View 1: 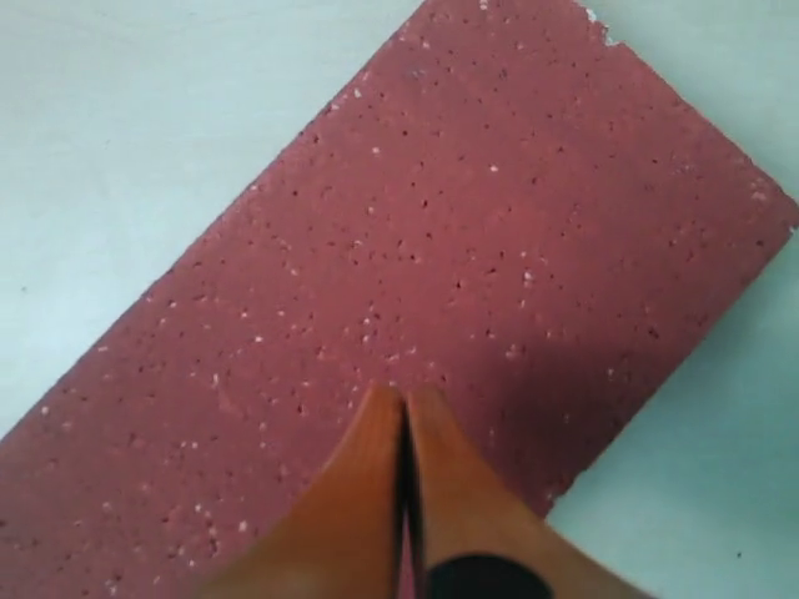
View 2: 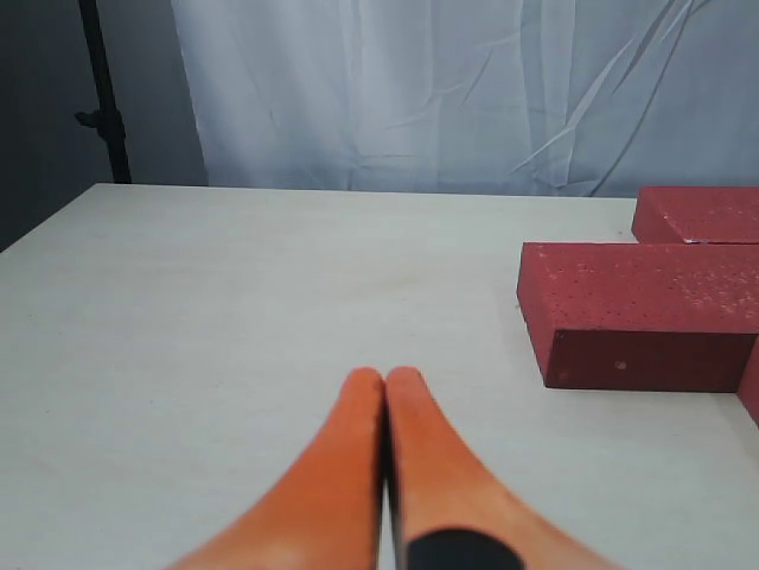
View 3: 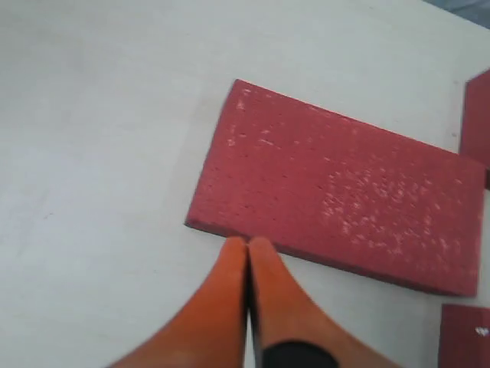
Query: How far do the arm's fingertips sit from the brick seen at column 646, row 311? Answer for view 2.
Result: about 324 millimetres
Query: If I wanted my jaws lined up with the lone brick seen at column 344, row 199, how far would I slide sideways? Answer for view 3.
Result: right: 79 millimetres
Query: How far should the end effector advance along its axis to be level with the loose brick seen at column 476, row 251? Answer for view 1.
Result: about 68 millimetres
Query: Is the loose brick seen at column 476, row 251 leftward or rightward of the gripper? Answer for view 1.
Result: right
